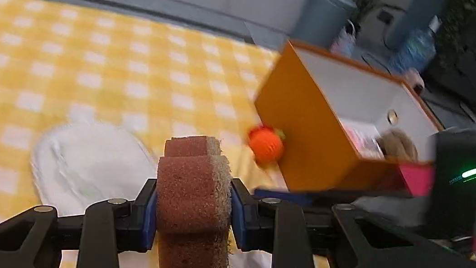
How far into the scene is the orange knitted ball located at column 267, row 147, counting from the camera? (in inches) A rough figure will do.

approx. 16 inches

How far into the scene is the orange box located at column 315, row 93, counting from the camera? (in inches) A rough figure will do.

approx. 15 inches

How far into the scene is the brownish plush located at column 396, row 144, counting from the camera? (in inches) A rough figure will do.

approx. 17 inches

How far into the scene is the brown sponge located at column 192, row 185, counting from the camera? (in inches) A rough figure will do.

approx. 5 inches

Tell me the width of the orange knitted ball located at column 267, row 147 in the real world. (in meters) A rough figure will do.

approx. 0.04 meters

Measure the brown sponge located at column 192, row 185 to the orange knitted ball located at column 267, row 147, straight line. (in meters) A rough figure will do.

approx. 0.30 meters

